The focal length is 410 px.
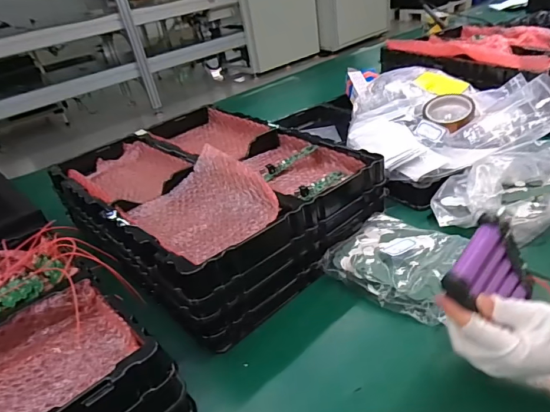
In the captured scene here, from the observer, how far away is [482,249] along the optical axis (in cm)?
35.2

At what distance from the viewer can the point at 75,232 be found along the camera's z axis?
2.096 feet

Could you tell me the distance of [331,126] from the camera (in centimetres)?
109.1

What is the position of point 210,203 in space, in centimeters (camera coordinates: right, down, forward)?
(-9.2, -0.2, 61.3)

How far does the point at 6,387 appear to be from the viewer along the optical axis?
422 mm

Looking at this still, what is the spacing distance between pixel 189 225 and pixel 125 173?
26.4 centimetres

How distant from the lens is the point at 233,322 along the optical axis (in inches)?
19.72

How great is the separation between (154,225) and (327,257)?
25.1 centimetres

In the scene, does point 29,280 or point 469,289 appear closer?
point 469,289

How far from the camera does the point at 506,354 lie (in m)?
0.332

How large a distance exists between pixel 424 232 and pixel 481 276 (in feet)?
0.772

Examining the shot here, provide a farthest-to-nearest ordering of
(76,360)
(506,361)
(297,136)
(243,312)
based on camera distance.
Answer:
(297,136), (243,312), (76,360), (506,361)

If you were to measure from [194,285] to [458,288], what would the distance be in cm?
27.4

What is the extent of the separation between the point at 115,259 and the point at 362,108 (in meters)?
0.620

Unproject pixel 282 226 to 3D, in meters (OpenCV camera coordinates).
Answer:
(0.010, 0.026, 0.512)

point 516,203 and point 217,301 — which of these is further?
point 516,203

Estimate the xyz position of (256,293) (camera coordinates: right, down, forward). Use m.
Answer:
(-0.022, 0.111, 0.514)

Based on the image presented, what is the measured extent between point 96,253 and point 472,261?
46.9cm

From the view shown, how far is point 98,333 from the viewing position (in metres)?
0.464

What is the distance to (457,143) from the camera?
0.736 meters

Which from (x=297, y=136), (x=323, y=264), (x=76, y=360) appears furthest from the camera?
(x=297, y=136)

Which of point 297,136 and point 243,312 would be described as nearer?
point 243,312

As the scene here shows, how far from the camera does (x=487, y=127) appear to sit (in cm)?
74.1
